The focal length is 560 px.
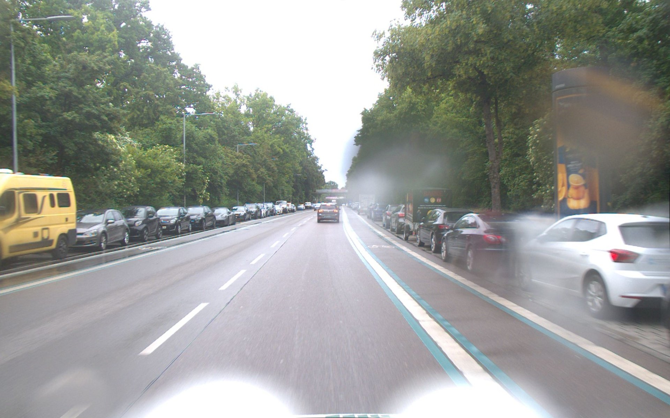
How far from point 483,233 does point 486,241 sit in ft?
1.61

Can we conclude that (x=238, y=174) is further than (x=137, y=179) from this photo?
Yes

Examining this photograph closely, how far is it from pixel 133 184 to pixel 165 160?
362 cm

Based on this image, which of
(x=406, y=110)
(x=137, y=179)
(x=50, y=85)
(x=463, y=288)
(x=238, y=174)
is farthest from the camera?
(x=238, y=174)

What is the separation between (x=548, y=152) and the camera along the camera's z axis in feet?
92.0

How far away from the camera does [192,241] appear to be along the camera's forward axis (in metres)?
24.3

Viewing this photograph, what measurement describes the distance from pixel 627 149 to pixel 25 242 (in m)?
23.1

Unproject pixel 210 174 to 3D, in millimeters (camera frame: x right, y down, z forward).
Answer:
(-10765, -2457, 46696)

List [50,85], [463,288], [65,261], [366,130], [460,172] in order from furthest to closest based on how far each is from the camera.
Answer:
[366,130] > [460,172] > [50,85] > [65,261] > [463,288]

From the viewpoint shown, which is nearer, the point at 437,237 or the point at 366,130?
the point at 437,237

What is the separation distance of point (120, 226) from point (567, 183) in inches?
646

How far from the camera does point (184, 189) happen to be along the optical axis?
43565mm

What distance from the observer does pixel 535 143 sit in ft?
95.1

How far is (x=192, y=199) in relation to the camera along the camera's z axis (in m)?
48.6

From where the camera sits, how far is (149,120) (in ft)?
162

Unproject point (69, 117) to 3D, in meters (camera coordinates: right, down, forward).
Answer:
(-11.90, -3.67, 24.71)

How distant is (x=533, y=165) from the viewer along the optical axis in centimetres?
3188

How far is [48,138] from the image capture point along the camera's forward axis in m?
26.2

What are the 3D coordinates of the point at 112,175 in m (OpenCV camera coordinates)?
(-13.17, -1.68, 32.55)

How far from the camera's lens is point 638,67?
2049cm

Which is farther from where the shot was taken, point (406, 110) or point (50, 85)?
point (406, 110)

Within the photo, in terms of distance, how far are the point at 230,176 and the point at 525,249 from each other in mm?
55376

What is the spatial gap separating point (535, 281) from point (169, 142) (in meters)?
41.1
